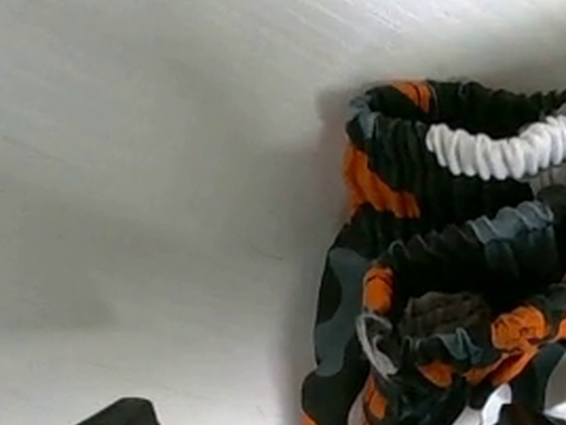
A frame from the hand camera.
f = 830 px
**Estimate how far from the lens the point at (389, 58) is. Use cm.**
Roughly 14.0 cm.

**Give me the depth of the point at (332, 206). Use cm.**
Roughly 15.8 cm.

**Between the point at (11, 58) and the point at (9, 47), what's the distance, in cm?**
Roughly 0.2 cm.

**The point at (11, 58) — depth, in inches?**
Roughly 5.1 in.

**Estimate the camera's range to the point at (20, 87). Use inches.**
Roughly 5.3 in.

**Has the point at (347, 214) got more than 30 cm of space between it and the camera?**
No.

